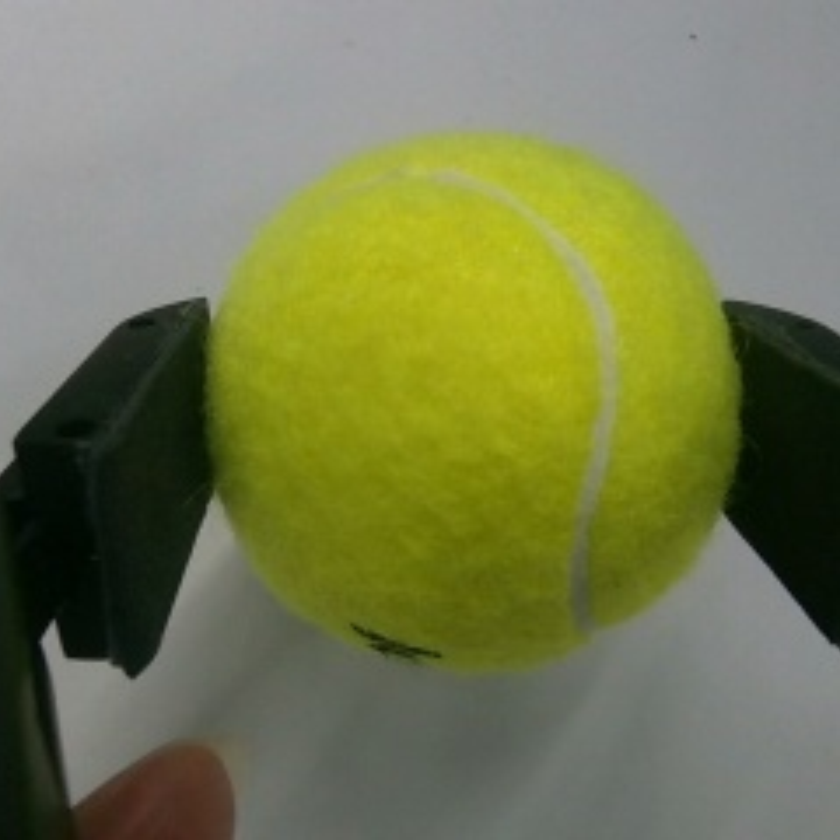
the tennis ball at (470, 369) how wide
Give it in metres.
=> 0.065 m
